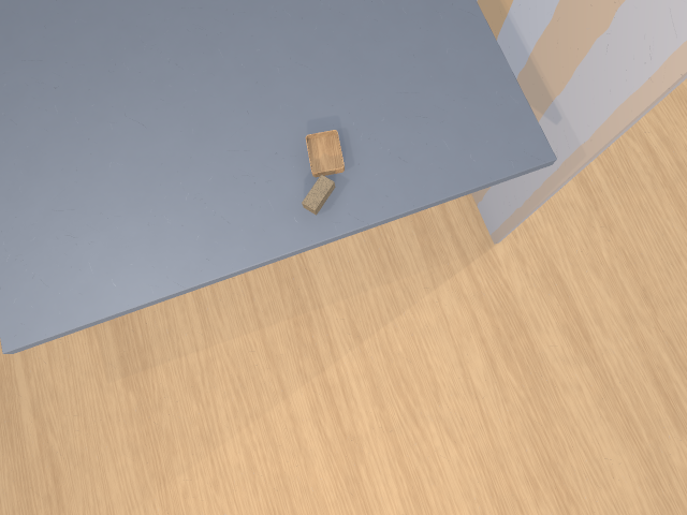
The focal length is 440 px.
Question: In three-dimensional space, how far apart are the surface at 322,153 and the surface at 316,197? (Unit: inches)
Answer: 4.2

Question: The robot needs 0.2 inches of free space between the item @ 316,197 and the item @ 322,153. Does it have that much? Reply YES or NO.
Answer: YES

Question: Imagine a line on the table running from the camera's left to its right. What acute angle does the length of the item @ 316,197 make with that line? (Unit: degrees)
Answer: 57

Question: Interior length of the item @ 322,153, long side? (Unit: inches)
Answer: 3.2

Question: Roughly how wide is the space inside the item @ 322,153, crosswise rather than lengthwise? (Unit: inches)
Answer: 2.4

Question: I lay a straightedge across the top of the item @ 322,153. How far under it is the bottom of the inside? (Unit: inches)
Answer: 0.7

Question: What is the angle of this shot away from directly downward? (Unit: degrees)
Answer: 13

